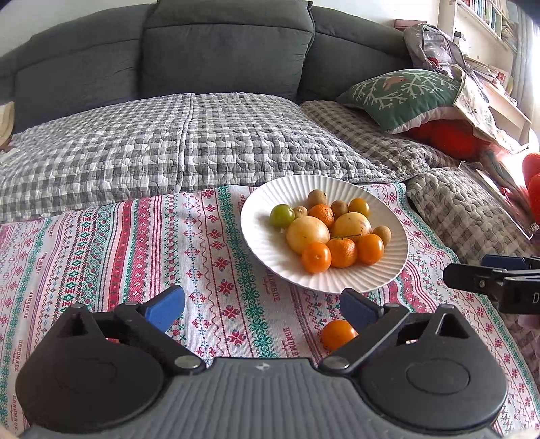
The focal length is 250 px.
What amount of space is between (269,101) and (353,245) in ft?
1.960

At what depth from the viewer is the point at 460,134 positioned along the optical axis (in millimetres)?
458

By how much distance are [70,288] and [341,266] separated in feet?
1.046

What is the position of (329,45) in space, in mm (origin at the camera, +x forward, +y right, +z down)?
(710, 245, -677)

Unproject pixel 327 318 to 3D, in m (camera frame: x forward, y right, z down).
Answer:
(0.241, 0.067, 0.090)

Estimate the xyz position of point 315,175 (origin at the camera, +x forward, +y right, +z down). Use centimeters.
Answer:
(37.2, 8.1, -8.5)

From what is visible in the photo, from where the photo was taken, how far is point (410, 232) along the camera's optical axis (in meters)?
0.353

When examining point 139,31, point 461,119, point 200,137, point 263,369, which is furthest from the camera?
point 139,31

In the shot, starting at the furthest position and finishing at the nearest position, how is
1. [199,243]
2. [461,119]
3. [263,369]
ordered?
[461,119] → [199,243] → [263,369]

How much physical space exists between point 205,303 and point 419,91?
2.041ft

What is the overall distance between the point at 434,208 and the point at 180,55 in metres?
0.828

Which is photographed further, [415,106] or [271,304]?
[415,106]

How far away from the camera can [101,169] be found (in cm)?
33.2

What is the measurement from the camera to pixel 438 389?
40mm

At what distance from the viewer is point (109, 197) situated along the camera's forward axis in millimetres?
335

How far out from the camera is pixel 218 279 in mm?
261

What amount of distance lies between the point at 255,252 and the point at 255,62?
0.717 metres

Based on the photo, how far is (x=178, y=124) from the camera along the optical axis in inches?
17.04

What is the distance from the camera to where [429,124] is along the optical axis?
49.7 centimetres

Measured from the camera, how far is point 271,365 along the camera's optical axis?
6.0 centimetres

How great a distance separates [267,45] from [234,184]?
608 millimetres

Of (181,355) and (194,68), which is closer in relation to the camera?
(181,355)
